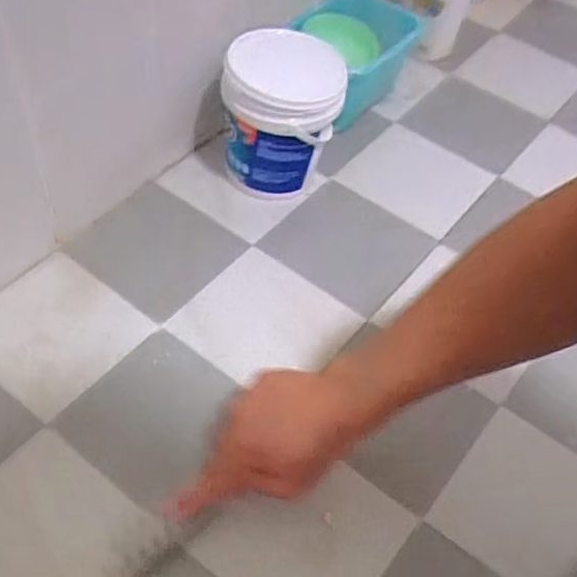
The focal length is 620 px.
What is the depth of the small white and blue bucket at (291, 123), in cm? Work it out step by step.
Endpoints: (284, 28), (284, 199)
True size ~ 19.0 cm
Apparent size = 199 - 28 = 171 px
Distance = focal length * true size / apparent size = 620 * 19.0 / 171 = 68.9 cm
